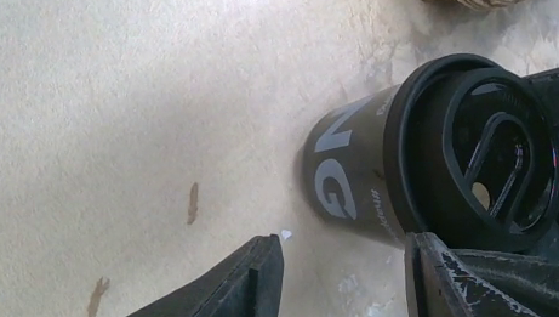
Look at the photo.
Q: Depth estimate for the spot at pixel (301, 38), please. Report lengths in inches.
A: 11 inches
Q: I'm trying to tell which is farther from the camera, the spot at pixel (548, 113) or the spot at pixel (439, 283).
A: the spot at pixel (548, 113)
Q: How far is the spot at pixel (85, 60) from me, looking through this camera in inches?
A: 9 inches
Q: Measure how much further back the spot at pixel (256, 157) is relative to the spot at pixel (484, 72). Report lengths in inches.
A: 3 inches
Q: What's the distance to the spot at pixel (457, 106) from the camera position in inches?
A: 7 inches
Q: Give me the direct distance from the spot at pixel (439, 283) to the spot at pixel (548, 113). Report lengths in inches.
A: 5 inches
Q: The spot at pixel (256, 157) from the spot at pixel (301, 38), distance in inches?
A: 3 inches
